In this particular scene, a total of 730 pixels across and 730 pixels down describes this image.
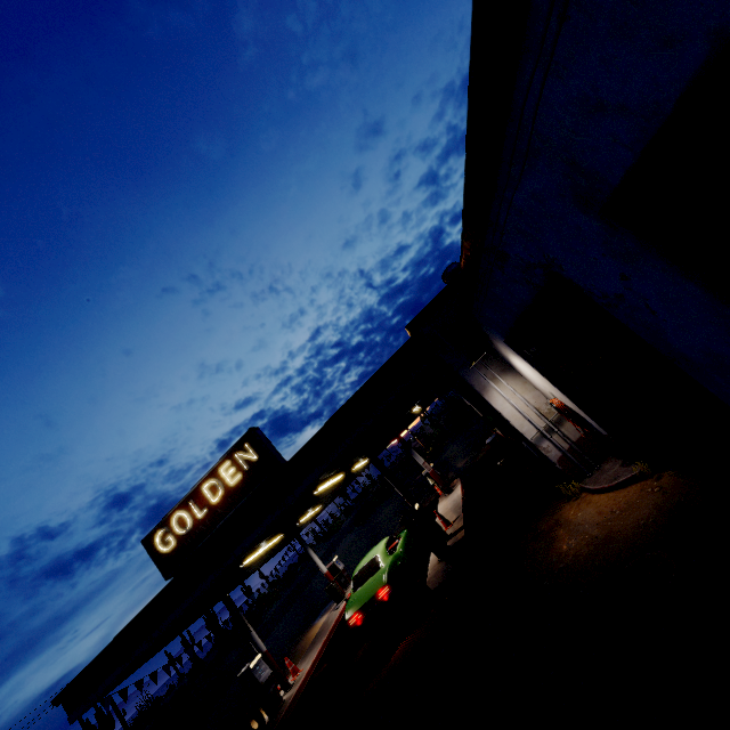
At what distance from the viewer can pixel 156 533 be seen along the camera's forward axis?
1189 centimetres

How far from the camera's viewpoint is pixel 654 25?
1354 mm

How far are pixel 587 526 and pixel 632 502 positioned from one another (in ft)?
2.75

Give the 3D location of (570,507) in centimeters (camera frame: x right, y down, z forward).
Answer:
(412, 284, 730)

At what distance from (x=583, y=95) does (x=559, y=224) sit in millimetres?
1052

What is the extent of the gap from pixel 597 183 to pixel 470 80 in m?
0.96

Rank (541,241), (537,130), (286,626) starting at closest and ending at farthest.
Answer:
(537,130), (541,241), (286,626)

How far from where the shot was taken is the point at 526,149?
2.35m

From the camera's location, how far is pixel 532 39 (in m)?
1.76

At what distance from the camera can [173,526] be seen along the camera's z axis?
1177 centimetres

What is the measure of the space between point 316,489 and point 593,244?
10.9 meters

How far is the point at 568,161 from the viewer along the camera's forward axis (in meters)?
2.18

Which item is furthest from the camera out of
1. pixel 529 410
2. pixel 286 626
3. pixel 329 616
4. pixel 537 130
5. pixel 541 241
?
pixel 286 626

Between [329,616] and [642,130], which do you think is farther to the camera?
[329,616]

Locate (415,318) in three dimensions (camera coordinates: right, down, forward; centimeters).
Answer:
(119, -108, 854)

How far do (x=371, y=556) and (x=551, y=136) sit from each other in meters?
12.3

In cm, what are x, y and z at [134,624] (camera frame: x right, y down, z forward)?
(-592, 665, 935)

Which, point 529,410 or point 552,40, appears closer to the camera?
point 552,40

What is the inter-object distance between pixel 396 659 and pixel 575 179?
950cm

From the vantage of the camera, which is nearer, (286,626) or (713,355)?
(713,355)

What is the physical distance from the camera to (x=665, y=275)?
90.7 inches

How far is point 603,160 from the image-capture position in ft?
6.51

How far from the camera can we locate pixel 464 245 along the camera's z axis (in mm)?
4273
